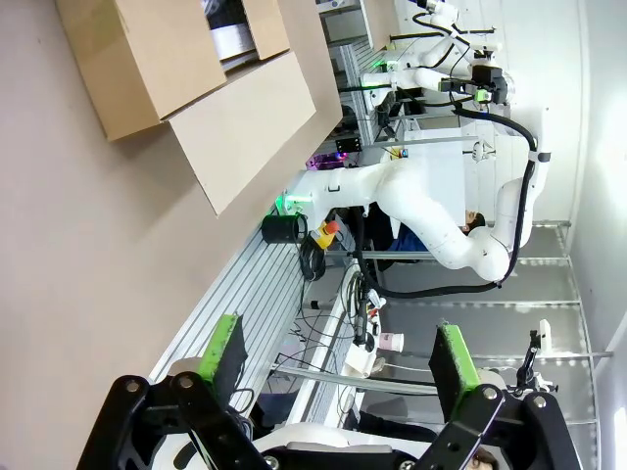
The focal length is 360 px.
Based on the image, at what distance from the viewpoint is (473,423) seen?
0.256 ft

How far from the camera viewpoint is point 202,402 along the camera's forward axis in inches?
3.42

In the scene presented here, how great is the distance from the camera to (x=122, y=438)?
0.074m

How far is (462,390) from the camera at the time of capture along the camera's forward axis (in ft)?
0.313

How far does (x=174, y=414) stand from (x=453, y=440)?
3.02 inches

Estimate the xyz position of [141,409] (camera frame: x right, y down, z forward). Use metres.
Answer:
(-0.047, 0.048, 0.087)

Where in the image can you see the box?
(157,59)

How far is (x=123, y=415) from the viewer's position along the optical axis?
8.1 centimetres

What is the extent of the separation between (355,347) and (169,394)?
2.276 feet

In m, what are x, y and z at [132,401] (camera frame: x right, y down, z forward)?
(-0.049, 0.046, 0.086)

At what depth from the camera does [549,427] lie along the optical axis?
0.236 ft

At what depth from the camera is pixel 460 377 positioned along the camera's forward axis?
10.2 cm

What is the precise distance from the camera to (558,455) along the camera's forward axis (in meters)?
0.061
